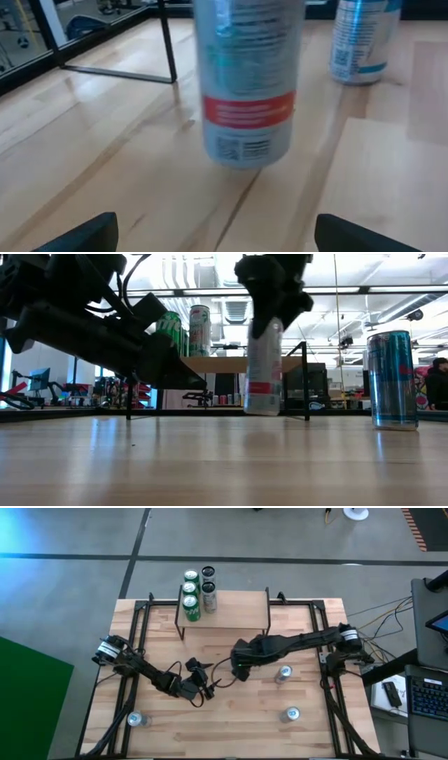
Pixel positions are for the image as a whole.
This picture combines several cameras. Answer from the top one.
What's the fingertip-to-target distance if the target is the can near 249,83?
about 99 mm
